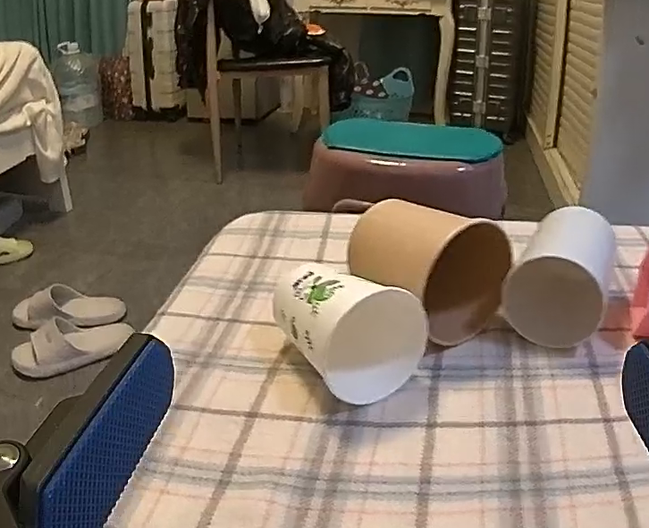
Which is closer: the plain white cup at pixel 560,288, the checked tablecloth at pixel 417,476?
the checked tablecloth

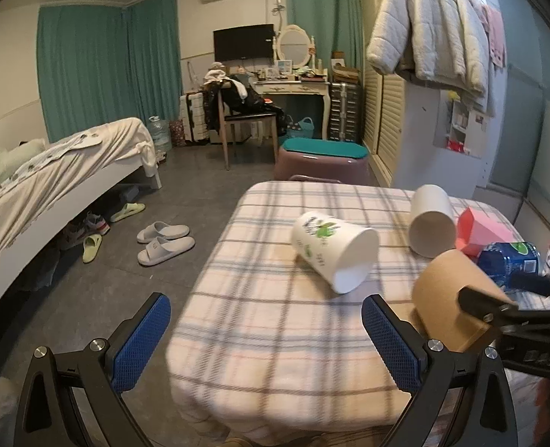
Which is closer: the plain white cup at pixel 432,220, pixel 345,84?
the plain white cup at pixel 432,220

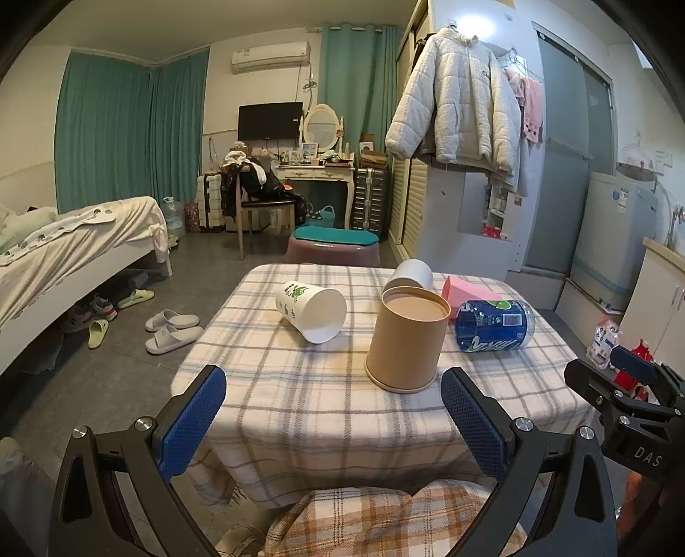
Which is closer: pixel 144,301, the desk at pixel 308,403?
the desk at pixel 308,403

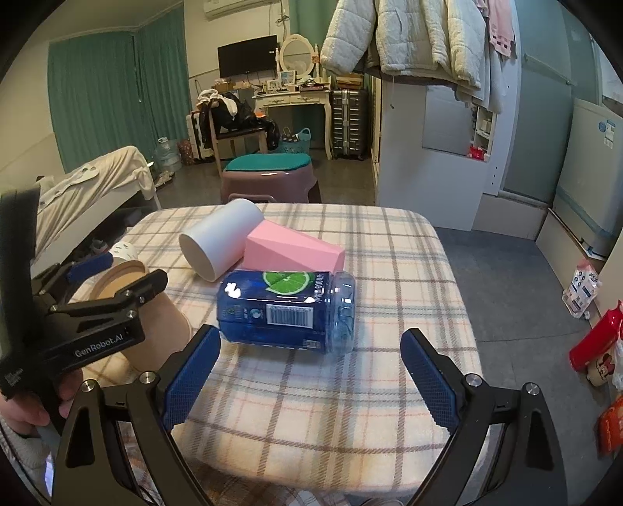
Which is closer: pixel 315,357, pixel 476,419?
pixel 476,419

